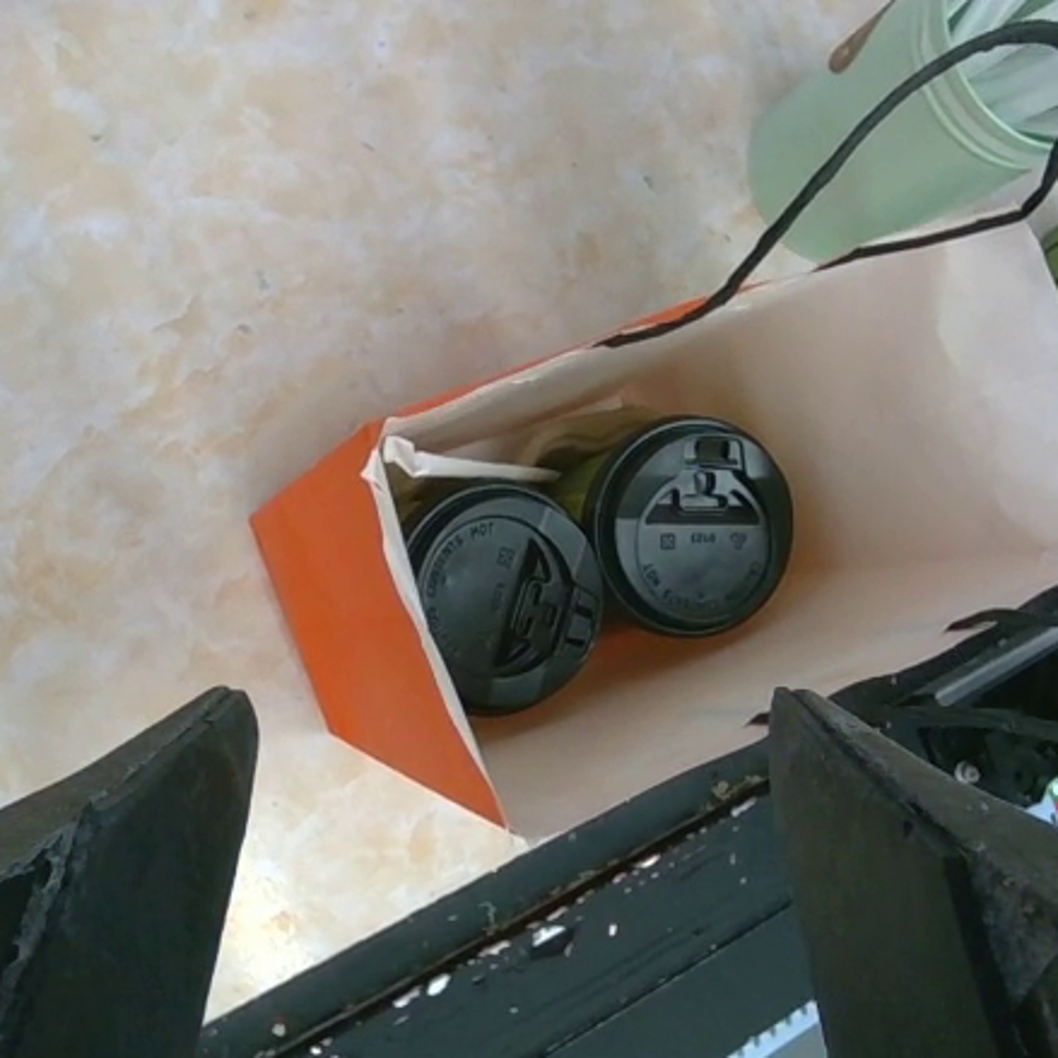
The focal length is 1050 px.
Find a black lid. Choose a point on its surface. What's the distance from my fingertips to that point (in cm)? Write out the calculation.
Where the fingertips would meet: pixel (508, 707), depth ~ 14.9 cm
Black lid: pixel (509, 582), depth ~ 38.5 cm
Forward = object depth - fingertip depth = 38.5 - 14.9 = 23.6 cm
Right of the fingertips ~ 0.0 cm
Down from the fingertips ~ -1.5 cm
Total distance = sqrt(forward**2 + right**2 + down**2) = sqrt(23.6**2 + 0.0**2 + (-1.5)**2) = 23.6 cm
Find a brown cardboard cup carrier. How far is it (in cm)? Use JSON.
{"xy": [885, 365], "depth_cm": 36.9}
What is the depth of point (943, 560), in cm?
37.3
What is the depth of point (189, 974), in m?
0.117
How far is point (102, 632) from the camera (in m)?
0.470
